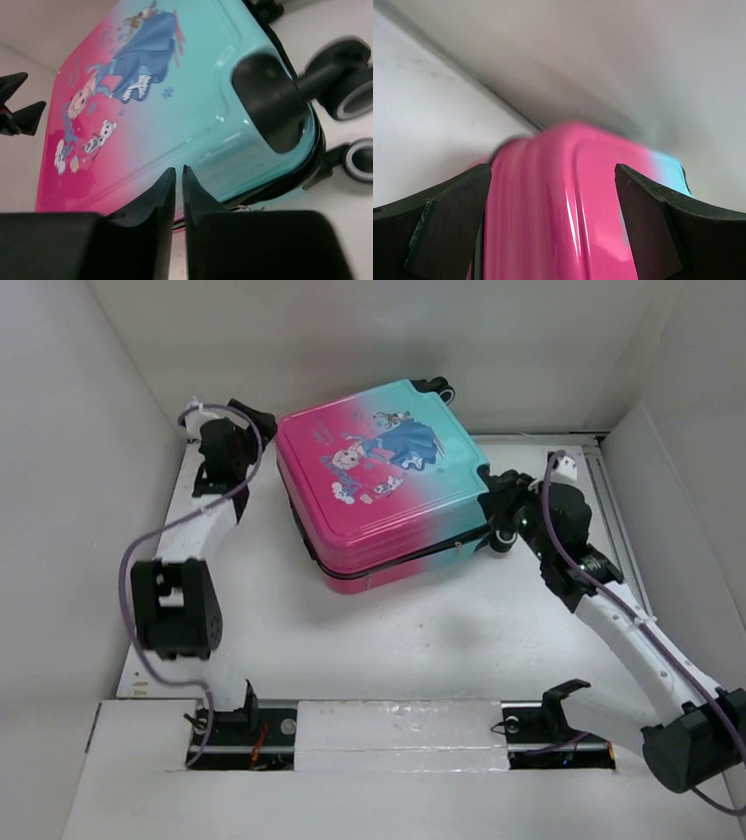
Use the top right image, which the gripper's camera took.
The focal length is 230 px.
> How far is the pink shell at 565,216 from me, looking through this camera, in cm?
17.6 cm.
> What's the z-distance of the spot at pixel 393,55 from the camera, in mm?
327 mm.
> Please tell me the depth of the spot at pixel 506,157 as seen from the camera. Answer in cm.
23.7 cm.
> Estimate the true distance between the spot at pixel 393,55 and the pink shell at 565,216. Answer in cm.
34.2 cm.
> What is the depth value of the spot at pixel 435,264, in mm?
85 mm.
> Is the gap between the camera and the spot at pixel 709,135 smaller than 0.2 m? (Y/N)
N.
